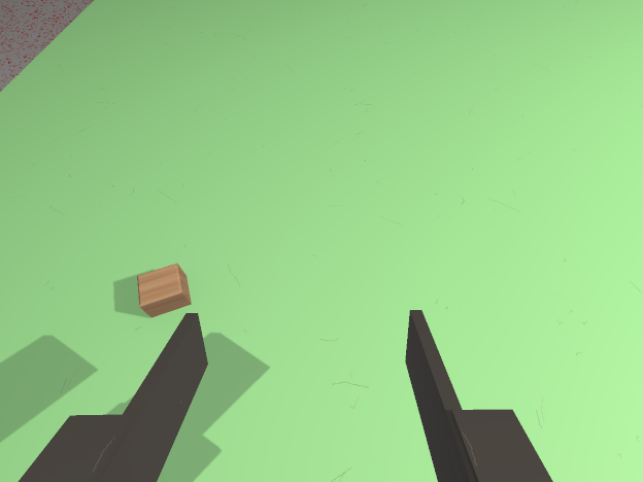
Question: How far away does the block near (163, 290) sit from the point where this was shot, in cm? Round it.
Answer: 19 centimeters

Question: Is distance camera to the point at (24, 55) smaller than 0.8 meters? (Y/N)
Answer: N

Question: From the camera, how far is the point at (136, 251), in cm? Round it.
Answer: 23 centimeters

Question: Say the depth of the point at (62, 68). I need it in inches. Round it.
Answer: 15 inches

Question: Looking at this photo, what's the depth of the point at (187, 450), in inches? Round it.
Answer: 6 inches

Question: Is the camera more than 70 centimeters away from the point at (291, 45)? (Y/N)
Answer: N

